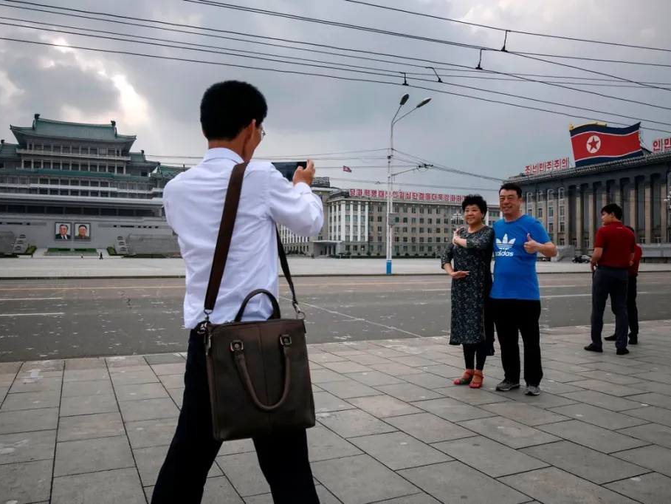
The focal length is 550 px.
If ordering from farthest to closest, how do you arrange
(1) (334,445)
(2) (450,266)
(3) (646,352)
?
(3) (646,352) → (2) (450,266) → (1) (334,445)

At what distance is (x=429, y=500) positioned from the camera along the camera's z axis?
265cm

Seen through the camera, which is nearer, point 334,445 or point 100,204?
point 334,445

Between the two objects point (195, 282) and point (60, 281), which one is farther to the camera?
point (60, 281)

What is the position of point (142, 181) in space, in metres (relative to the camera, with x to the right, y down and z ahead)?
(-24.45, -8.91, 69.52)

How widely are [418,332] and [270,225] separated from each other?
6.86 m

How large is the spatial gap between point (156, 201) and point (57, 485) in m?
66.8

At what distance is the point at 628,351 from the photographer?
22.0 ft

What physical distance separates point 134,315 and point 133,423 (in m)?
6.19

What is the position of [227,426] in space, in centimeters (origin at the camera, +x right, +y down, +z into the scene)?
(-31, 51, 160)

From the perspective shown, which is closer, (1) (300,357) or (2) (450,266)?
(1) (300,357)

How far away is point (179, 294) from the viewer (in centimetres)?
1340

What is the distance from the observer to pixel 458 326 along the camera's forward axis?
486 centimetres

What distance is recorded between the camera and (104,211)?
2571 inches

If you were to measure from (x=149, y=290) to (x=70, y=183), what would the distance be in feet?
196

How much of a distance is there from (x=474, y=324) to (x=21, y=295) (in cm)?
1199

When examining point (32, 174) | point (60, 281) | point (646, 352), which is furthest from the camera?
point (32, 174)

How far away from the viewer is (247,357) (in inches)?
63.2

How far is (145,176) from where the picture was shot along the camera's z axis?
7065 centimetres

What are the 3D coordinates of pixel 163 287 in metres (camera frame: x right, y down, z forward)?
(-4.80, 1.00, 15.35)

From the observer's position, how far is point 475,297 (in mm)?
4774

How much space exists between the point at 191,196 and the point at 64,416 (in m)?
3.02

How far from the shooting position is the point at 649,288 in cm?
1756
